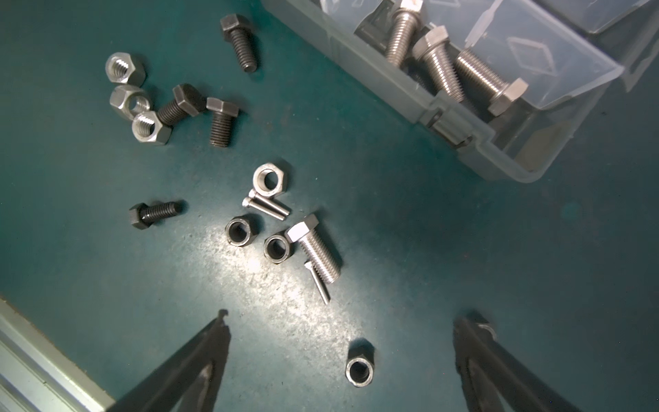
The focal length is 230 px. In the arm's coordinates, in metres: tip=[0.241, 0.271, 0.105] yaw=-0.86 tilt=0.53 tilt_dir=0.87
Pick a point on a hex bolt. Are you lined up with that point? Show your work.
Hex bolt: at (502, 92)
Spot straight below the gripper: (347, 272)
Error right in the picture ~ 0.109 m
Error up in the picture ~ 0.122 m
Picture right, in the arm's axes = (cos(yaw), sin(yaw)) = (cos(-0.86), sin(-0.86)) = (0.652, -0.758)
Picture up, in the arm's axes = (-sin(yaw), cos(yaw)) = (0.758, 0.652)
Move = error right * picture right + error up * picture up = 0.109 * (0.652, -0.758) + 0.122 * (0.758, 0.652) = (0.164, -0.003) m
Target = tip + move = (0.241, 0.271) + (0.164, -0.003) = (0.405, 0.268) m
Distance to move = sqrt(0.164**2 + (-0.003)**2) = 0.164 m
Lined up (within 0.02 m)? 0.164 >= 0.02, so no
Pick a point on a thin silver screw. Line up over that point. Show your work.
Thin silver screw: at (248, 202)
Spot straight below the gripper: (347, 272)
Error right in the picture ~ -0.079 m
Error up in the picture ~ 0.054 m
Picture right, in the arm's axes = (cos(yaw), sin(yaw)) = (cos(-0.86), sin(-0.86)) = (0.652, -0.758)
Picture up, in the arm's axes = (-sin(yaw), cos(yaw)) = (0.758, 0.652)
Move = error right * picture right + error up * picture up = -0.079 * (0.652, -0.758) + 0.054 * (0.758, 0.652) = (-0.011, 0.095) m
Target = tip + move = (0.241, 0.271) + (-0.011, 0.095) = (0.230, 0.366) m
Distance to move = sqrt((-0.011)**2 + 0.095**2) = 0.096 m
Lined up to begin with (within 0.02 m)? 0.096 >= 0.02, so no
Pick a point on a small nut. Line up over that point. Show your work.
Small nut: at (124, 69)
Spot straight below the gripper: (347, 272)
Error right in the picture ~ -0.191 m
Error up in the picture ~ 0.162 m
Picture right, in the arm's axes = (cos(yaw), sin(yaw)) = (cos(-0.86), sin(-0.86)) = (0.652, -0.758)
Picture up, in the arm's axes = (-sin(yaw), cos(yaw)) = (0.758, 0.652)
Move = error right * picture right + error up * picture up = -0.191 * (0.652, -0.758) + 0.162 * (0.758, 0.652) = (-0.002, 0.250) m
Target = tip + move = (0.241, 0.271) + (-0.002, 0.250) = (0.239, 0.521) m
Distance to move = sqrt((-0.002)**2 + 0.250**2) = 0.250 m
Lined up to begin with (within 0.02 m)? 0.250 >= 0.02, so no
